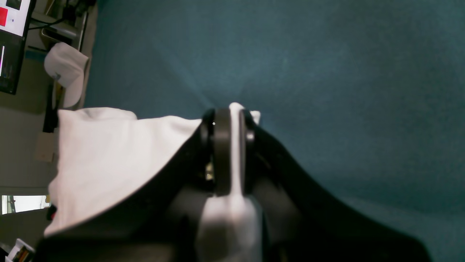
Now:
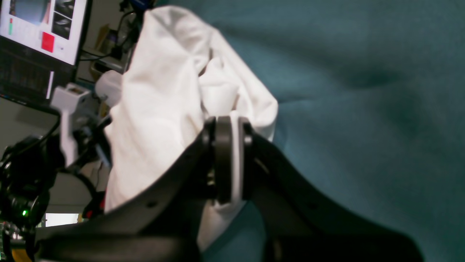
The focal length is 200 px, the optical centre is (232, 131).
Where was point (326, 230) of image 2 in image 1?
on the gripper
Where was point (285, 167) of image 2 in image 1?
on the gripper
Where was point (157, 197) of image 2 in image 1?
on the gripper
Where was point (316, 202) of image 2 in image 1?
on the gripper
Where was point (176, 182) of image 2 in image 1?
on the gripper
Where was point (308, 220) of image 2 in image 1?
on the gripper
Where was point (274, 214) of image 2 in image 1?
on the gripper
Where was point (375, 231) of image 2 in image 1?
on the gripper
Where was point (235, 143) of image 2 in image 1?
moved
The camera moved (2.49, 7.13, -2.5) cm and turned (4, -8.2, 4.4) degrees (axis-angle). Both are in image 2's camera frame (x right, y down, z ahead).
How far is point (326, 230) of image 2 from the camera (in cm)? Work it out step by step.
In image 1: it moves with the camera, so can't triangulate
Estimated depth ≈ 4.9 cm
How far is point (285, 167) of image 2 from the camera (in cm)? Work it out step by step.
In image 1: it moves with the camera, so can't triangulate
Estimated depth ≈ 7.5 cm
